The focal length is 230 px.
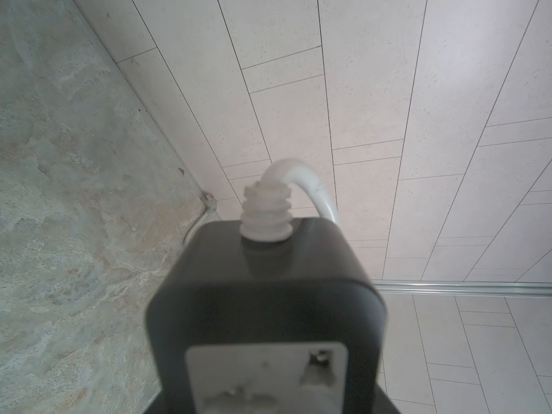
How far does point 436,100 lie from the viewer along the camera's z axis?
14.74 inches

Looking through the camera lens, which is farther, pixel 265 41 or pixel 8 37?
pixel 265 41

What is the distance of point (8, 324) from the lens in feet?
0.744

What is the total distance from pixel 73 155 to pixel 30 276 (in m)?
0.143

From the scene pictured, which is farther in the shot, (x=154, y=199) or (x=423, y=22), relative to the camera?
(x=154, y=199)

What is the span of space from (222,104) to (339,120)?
222 mm

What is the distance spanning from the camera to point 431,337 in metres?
0.691

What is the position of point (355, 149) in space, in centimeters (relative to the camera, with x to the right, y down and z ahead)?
(15.6, -10.5, 46.2)

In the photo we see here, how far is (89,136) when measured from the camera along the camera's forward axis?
0.318m

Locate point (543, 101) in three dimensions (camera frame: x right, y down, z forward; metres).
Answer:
(0.394, -0.146, 0.353)

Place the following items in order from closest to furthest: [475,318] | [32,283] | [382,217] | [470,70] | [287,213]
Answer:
[287,213] < [32,283] < [470,70] < [382,217] < [475,318]

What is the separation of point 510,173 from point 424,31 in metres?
0.313

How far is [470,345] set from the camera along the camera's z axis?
65.7 cm

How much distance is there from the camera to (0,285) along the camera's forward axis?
0.224 meters

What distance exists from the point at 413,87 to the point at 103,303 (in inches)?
21.53

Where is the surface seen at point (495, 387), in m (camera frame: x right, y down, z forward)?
(0.573, 0.441, 0.592)

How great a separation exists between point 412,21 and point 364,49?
62mm

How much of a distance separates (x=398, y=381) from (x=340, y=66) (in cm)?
77.0

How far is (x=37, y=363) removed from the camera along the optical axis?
9.65 inches

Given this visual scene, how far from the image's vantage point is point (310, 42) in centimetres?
35.3

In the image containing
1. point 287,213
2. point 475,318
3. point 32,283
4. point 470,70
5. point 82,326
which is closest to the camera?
point 287,213

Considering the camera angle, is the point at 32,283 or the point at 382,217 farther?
the point at 382,217

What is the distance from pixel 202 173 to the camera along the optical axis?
0.566 meters
